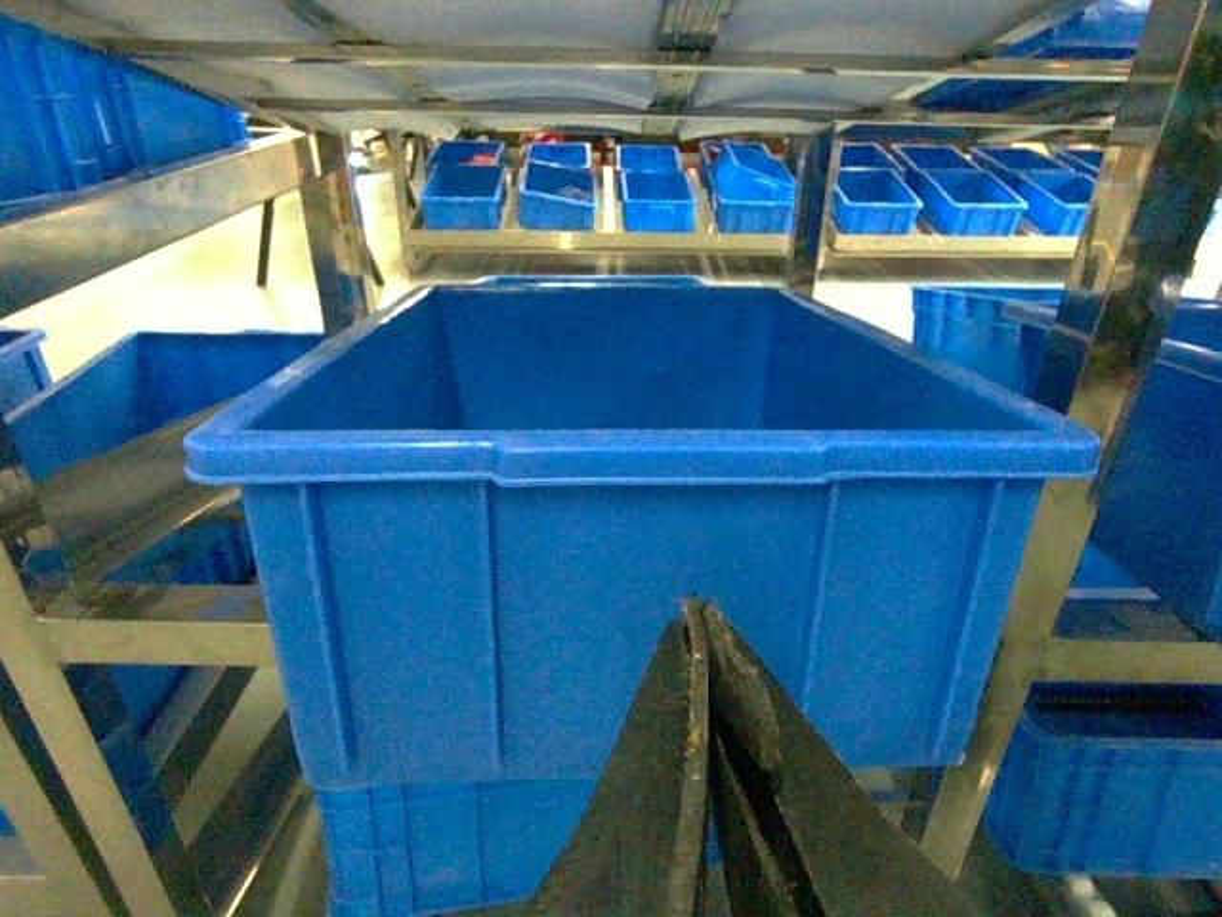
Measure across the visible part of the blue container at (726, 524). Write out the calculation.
True size ≈ 31.1 cm
Endpoints: (254, 543), (1031, 512)
Size in pixels = √((1031 - 254)² + (543 - 512)²) = 778 px
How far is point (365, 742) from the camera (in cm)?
34.0
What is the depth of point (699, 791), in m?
0.068
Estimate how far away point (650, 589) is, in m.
0.313
